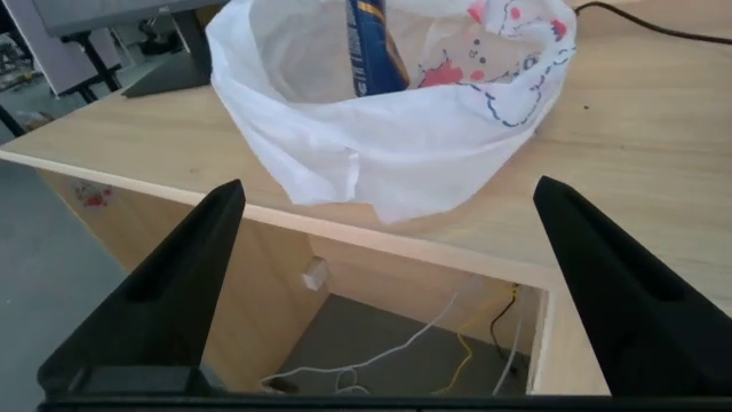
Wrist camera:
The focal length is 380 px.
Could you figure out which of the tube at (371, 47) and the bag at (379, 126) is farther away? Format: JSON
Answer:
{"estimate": "tube"}
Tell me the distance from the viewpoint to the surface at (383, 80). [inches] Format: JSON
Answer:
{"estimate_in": 13.8}
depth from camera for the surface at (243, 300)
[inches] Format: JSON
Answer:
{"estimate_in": 41.0}
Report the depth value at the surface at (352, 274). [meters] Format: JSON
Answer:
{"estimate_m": 1.228}
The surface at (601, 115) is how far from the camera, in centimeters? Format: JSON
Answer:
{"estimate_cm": 31.7}
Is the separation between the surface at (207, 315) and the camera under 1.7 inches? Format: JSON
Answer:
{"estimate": false}
